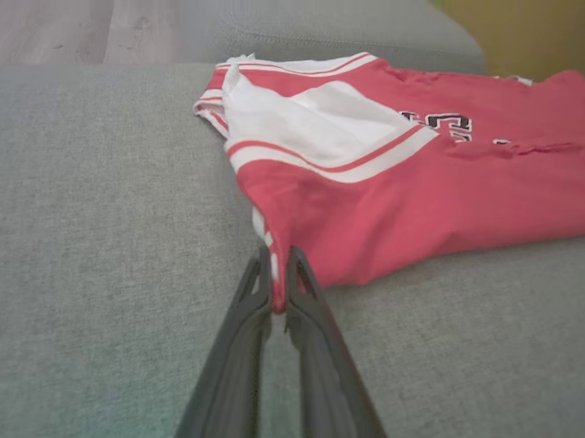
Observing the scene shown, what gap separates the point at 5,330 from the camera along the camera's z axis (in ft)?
0.324

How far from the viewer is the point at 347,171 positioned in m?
0.165

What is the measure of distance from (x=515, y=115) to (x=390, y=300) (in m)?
0.247

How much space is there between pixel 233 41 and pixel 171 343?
0.457 meters

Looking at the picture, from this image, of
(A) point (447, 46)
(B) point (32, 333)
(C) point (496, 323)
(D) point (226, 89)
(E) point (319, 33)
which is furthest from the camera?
(A) point (447, 46)

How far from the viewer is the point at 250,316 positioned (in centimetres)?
7.2

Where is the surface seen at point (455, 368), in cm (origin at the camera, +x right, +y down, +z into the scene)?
(6.8, 6.3, 12.3)

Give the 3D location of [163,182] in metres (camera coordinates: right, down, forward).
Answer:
(-0.069, -0.020, 0.156)

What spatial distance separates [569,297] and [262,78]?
9.50 inches

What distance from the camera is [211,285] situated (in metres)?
0.124

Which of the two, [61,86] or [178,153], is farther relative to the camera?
[61,86]

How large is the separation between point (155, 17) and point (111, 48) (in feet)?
1.135

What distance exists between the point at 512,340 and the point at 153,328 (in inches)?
6.21

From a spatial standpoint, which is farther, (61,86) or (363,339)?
(61,86)

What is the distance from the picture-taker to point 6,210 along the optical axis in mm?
129

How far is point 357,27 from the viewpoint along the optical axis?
49.2cm

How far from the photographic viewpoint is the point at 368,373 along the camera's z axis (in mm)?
115

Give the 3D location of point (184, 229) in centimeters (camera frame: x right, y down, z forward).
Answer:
(-5.1, 0.5, 13.9)

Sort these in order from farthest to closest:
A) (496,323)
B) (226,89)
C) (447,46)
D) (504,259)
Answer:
(447,46)
(226,89)
(504,259)
(496,323)

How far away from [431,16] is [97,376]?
30.01 inches

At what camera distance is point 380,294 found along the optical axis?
0.137 metres

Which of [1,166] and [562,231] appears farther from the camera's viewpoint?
[562,231]

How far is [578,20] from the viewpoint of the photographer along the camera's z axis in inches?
20.74
